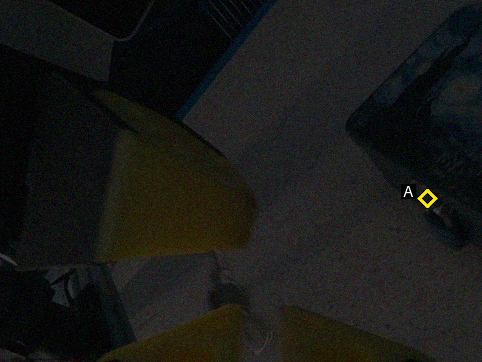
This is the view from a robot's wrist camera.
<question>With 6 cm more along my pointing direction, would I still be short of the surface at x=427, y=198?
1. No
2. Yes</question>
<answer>2</answer>
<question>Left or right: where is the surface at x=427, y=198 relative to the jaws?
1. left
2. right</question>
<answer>2</answer>
